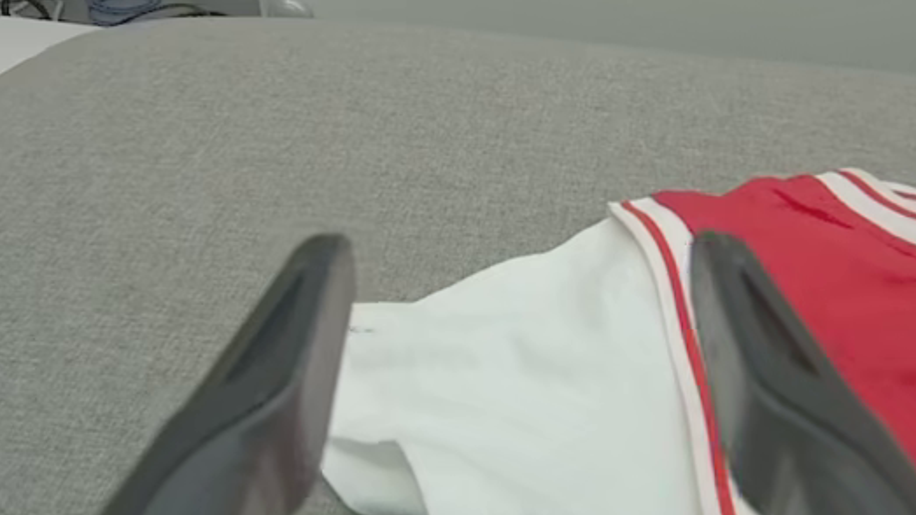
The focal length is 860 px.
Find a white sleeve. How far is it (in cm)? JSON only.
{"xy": [510, 417], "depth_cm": 22.9}
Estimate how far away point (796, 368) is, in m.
0.08
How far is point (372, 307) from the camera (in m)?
0.26
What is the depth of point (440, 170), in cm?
32.8
